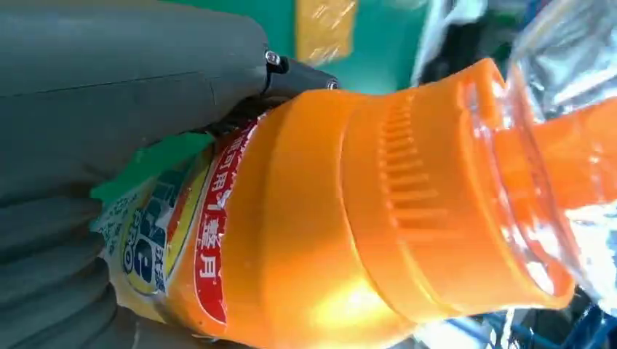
[request] Give me the depth of the point at (151, 169). Answer in m. Answer in a sentence.
[reply] In this image, the depth of the point at (151, 169) is roughly 0.269m.
[request] Depth of the point at (140, 166) from the viewer, in m? Answer in a sentence.
[reply] The camera is separated from the point at (140, 166) by 0.261m.
[request] how far away is the point at (151, 169) from the point at (140, 166)
Answer in m. Answer in a sentence.
[reply] In the real scene, the point at (140, 166) and the point at (151, 169) are separated by 0.010m, point to point.
